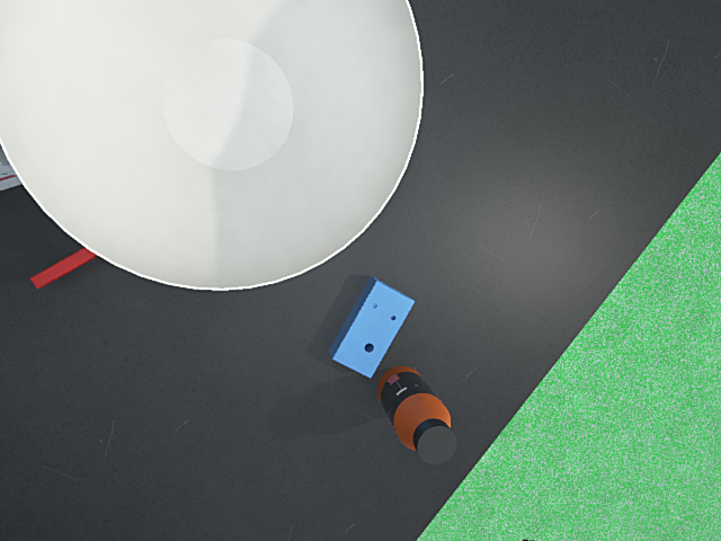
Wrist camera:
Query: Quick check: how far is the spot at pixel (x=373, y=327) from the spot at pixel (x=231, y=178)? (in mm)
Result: 170
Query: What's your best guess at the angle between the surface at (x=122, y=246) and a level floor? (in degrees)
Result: 70
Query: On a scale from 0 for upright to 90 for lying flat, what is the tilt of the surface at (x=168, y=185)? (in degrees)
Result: 46
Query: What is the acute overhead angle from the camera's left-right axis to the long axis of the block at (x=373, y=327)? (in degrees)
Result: 60
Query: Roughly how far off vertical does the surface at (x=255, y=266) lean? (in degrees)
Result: 23
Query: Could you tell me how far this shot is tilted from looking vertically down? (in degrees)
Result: 14
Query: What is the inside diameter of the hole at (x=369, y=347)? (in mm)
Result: 8
